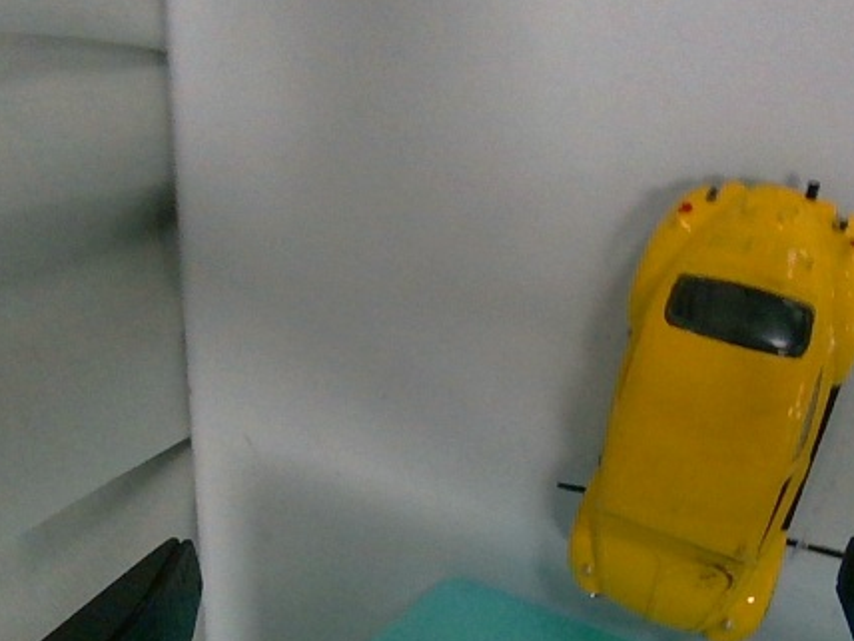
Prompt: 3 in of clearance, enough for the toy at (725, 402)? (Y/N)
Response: Y

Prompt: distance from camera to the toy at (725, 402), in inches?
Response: 6.0 in

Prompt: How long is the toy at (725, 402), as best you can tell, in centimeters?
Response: 10.2 cm

